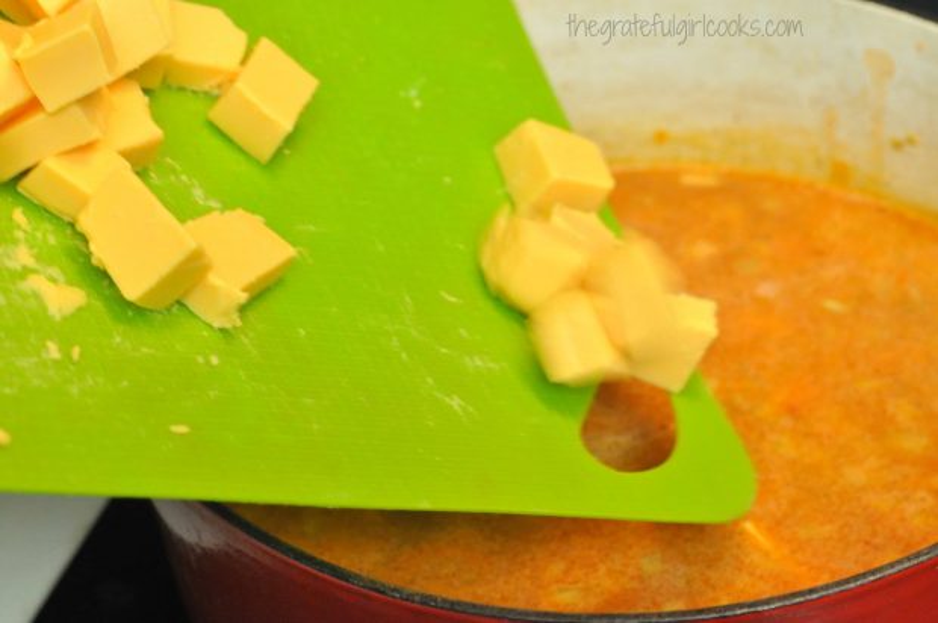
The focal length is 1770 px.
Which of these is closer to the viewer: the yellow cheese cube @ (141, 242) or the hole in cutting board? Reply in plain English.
Of the hole in cutting board and the yellow cheese cube @ (141, 242), the one nearer the lens is the yellow cheese cube.
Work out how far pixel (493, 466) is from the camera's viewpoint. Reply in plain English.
Pixel (493, 466) lies at roughly 36 cm from the camera.
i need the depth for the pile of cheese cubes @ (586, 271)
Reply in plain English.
Seen from the camera, the pile of cheese cubes @ (586, 271) lies at a depth of 38 cm.
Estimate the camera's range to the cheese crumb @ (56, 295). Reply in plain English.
The distance from the camera to the cheese crumb @ (56, 295) comes out to 34 cm.
